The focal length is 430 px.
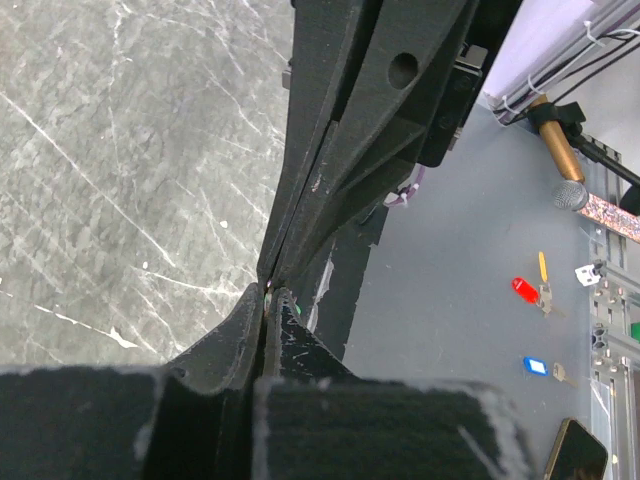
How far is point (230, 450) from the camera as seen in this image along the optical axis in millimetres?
61

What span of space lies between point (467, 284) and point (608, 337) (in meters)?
0.255

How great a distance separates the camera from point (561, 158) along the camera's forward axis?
0.780 m

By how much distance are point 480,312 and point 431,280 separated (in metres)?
0.086

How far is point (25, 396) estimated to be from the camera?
3.3 cm

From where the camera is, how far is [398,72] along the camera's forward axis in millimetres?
124

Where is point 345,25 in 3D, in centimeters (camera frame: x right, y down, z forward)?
(0.7, -6.0, 12.1)

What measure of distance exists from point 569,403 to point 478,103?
511 millimetres

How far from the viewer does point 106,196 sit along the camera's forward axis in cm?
48.1

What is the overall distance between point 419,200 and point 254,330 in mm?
585

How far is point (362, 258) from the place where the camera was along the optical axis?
57.8cm

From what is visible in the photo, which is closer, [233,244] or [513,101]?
[233,244]

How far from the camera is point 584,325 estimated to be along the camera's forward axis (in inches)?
27.45

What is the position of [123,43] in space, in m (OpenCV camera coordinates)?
(-0.267, -0.267, 0.565)

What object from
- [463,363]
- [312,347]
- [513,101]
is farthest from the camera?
[513,101]

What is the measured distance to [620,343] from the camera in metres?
0.695
